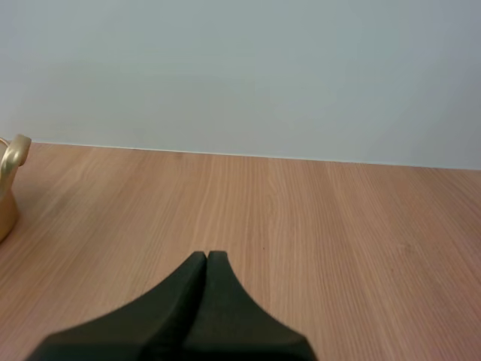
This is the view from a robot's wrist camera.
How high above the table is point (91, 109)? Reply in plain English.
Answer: It's 60 millimeters up.
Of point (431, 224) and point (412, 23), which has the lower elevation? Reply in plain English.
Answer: It's point (431, 224).
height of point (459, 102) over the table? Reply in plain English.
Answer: Its height is 96 millimeters.
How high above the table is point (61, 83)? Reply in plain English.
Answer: Its height is 96 millimeters.
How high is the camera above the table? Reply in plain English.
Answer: The camera is at 220 millimeters.
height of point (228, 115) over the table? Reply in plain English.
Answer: Its height is 62 millimeters.
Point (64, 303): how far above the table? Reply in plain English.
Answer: Its height is 0 millimeters.
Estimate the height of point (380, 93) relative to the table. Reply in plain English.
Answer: Its height is 103 millimeters.
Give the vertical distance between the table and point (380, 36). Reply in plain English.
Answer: Its height is 167 millimeters.
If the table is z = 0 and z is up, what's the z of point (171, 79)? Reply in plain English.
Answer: Its height is 107 millimeters.
